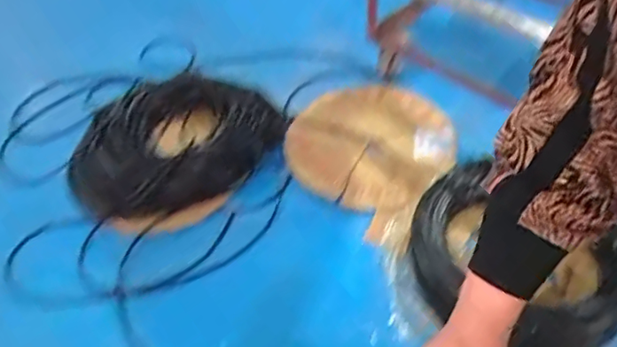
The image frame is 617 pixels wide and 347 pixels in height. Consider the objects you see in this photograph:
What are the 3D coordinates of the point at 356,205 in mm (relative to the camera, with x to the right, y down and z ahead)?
(122, 82, 1388)

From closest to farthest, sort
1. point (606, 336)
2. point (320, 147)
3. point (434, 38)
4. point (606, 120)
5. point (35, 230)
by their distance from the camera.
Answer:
point (606, 120), point (606, 336), point (35, 230), point (320, 147), point (434, 38)

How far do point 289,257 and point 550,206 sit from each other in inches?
40.22

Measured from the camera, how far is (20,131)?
1.642m

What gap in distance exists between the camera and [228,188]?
142.5 cm

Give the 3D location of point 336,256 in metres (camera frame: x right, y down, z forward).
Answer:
(0.072, 0.213, 1.405)

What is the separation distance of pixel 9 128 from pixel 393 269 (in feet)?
4.031

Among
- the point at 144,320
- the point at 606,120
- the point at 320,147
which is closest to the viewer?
the point at 606,120

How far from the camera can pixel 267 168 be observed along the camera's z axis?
146.3 centimetres

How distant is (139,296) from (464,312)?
0.987 m

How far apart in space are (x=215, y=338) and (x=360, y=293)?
1.219 feet

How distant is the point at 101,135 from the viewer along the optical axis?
1.592 meters

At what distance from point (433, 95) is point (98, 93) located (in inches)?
41.12

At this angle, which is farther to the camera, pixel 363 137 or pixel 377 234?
pixel 363 137

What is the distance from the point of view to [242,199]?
1417 mm

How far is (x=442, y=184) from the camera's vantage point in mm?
1296

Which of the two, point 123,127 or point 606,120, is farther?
point 123,127

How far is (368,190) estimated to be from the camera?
1.411 meters

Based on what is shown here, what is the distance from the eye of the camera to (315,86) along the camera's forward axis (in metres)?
1.700

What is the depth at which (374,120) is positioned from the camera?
1.630m

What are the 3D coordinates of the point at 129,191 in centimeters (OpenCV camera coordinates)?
(-47.4, 4.8, 145.4)

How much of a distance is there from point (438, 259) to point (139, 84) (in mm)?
1108

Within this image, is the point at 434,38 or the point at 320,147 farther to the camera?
the point at 434,38
